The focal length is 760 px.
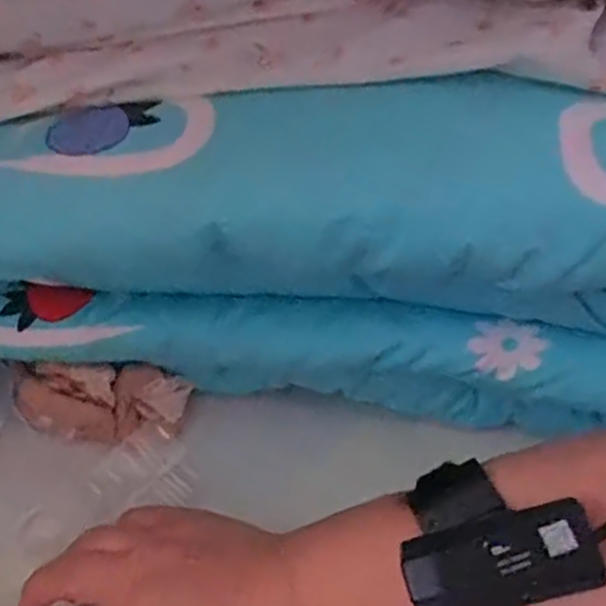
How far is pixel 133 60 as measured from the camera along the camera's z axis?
13.49 inches

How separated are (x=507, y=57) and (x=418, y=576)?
0.21 meters

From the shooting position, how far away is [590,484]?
309 mm

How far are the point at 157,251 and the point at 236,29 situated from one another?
0.12 metres

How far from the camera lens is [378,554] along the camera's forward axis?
0.33 m

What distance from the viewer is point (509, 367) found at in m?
0.39

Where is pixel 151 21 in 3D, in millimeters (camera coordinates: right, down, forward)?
(-67, -121, 336)

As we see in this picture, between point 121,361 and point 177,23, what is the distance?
0.18m

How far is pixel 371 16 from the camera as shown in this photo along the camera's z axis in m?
0.33

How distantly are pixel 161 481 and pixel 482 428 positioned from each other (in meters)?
0.18

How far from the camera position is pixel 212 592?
339 mm

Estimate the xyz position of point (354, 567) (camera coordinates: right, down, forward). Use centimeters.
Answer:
(2.3, 11.8, 33.2)

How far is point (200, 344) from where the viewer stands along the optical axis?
0.41 meters

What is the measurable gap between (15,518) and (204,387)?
0.13m

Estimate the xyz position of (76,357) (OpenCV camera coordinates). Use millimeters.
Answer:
(-127, 31, 413)

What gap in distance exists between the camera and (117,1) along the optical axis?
33.1 cm

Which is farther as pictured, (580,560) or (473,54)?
(473,54)

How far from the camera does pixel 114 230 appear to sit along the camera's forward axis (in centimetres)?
39.0

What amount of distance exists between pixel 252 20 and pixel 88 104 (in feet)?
0.28

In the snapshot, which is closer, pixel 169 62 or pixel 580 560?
pixel 580 560

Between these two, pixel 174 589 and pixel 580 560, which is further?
pixel 174 589
